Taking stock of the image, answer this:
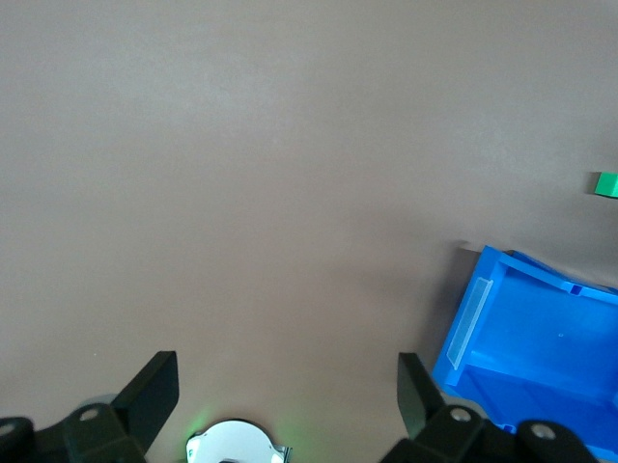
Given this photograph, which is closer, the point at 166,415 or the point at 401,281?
the point at 166,415

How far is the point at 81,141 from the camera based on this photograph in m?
0.603

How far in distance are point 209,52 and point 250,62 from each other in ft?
0.213

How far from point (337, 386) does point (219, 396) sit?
0.223m

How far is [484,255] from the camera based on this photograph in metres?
0.602

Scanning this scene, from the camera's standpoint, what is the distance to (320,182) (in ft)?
1.990

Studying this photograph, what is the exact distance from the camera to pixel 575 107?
1.864ft

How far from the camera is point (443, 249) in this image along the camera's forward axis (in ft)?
2.053

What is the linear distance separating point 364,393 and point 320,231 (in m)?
0.317

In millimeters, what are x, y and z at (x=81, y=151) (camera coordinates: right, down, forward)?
(-376, -137, 607)

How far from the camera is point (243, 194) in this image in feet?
2.016

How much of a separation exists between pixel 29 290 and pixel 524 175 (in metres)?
0.872

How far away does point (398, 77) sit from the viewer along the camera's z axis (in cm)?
56.6

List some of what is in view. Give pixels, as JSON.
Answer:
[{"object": "blue bin", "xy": [483, 328]}, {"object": "green cube", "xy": [606, 183]}]

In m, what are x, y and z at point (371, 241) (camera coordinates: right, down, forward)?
(0.099, 0.010, 0.626)

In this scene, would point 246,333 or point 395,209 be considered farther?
point 246,333

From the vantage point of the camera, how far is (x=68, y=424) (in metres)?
0.101

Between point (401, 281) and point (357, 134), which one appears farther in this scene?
point (401, 281)
